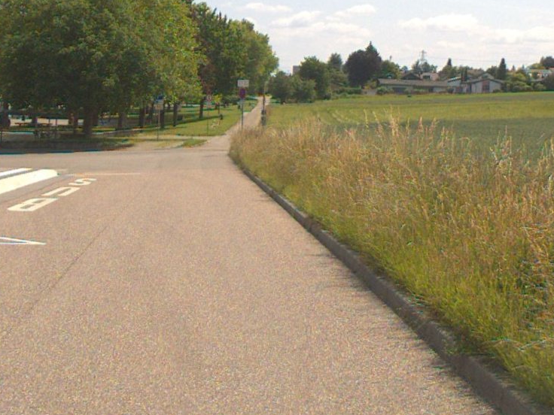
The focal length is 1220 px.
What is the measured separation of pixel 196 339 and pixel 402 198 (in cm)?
397

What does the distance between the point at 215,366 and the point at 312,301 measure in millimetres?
2932

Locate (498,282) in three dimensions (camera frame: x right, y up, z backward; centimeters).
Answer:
(137, -44, -762)

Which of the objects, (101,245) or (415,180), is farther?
(101,245)

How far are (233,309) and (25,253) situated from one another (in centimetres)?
493

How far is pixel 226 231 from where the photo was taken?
17.2 meters

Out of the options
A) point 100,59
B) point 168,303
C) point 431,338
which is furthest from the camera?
point 100,59

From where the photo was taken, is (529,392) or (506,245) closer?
(529,392)

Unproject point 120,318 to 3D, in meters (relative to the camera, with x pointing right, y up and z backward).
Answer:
(-1.20, -0.81, -9.41)

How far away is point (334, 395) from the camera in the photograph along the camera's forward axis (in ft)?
22.8

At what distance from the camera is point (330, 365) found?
7.69 m

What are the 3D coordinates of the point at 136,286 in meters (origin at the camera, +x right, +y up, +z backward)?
(-1.30, -0.70, -11.33)

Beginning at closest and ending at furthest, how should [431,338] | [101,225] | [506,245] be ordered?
[506,245], [431,338], [101,225]

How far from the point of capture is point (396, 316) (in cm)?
965

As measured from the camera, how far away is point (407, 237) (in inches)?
442

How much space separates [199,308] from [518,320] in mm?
3520

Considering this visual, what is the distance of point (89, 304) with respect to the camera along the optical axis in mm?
10172

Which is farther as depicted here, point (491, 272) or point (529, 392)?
point (491, 272)

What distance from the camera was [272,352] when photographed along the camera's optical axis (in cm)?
815

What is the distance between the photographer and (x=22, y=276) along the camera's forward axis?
39.3ft

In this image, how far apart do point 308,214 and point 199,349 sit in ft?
35.7

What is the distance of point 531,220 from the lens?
7.94 meters

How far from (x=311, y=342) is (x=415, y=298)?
1.15 m
